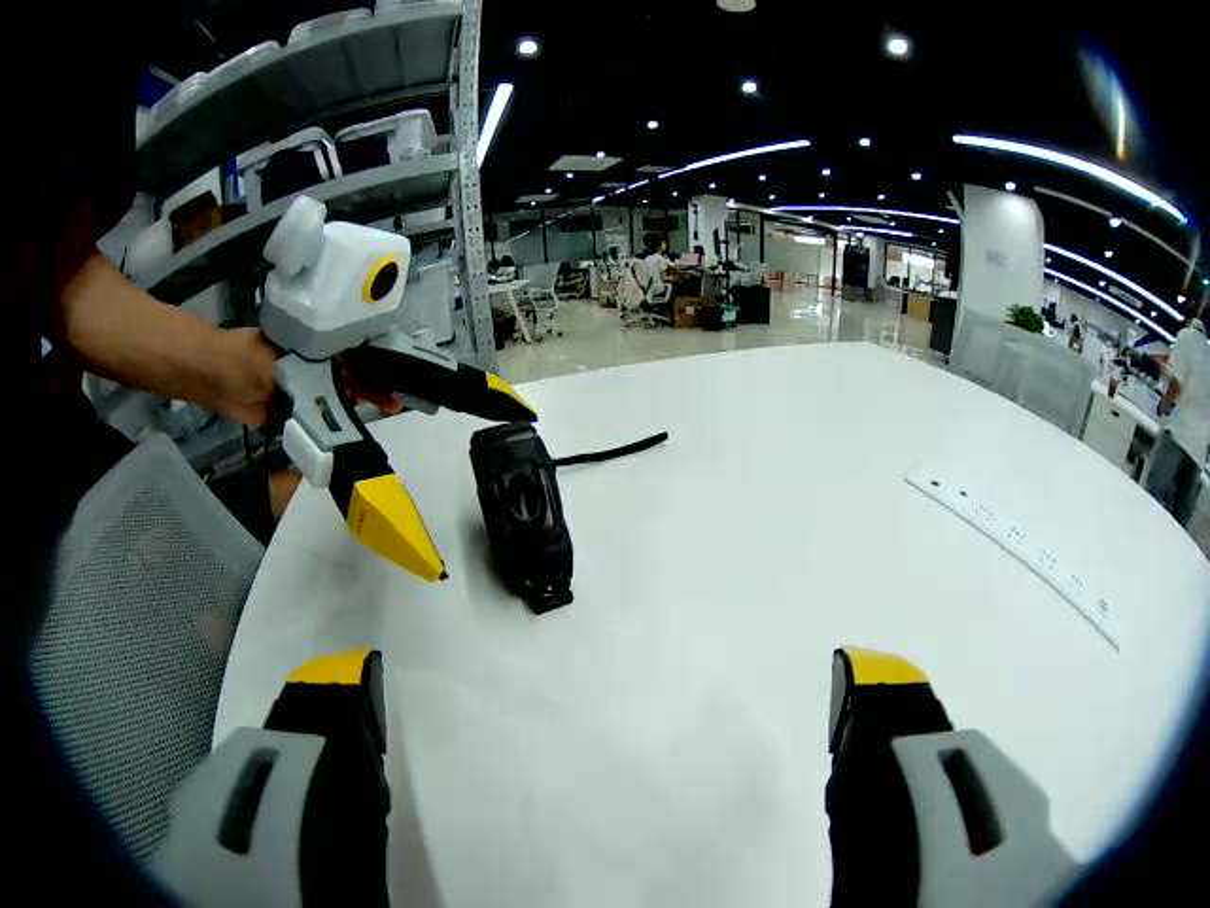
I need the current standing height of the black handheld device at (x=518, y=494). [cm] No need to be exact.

It's 8 centimetres tall.

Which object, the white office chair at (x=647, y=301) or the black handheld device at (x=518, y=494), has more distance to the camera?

I'd go with the white office chair.

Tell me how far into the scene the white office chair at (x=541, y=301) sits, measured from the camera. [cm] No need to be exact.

Estimated at 451 centimetres.

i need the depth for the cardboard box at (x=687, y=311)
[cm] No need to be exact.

447 centimetres.

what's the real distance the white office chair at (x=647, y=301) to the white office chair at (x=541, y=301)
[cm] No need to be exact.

Around 130 centimetres, point to point.

